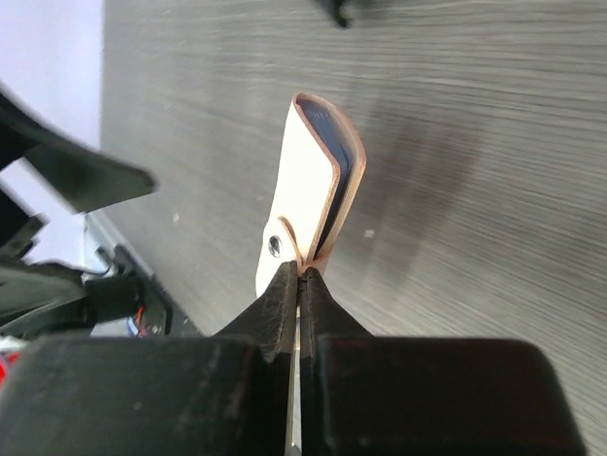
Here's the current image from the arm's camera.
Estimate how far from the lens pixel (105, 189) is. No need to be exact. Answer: Around 26 centimeters.
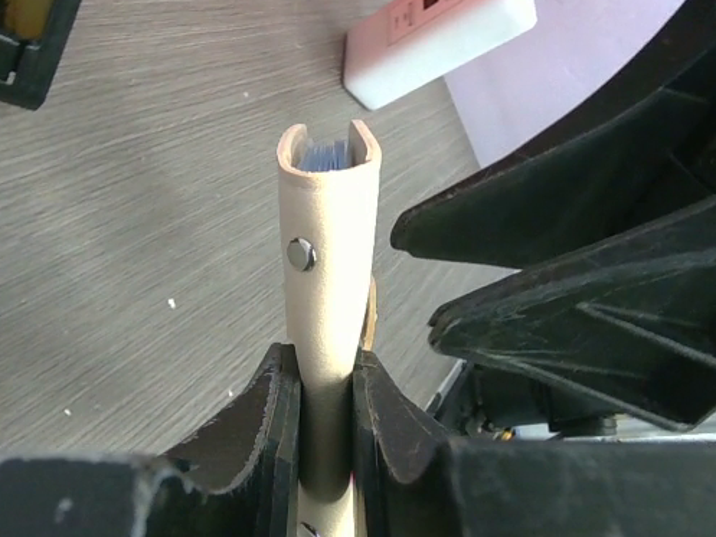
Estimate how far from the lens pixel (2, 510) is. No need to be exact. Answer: Around 3 centimeters.
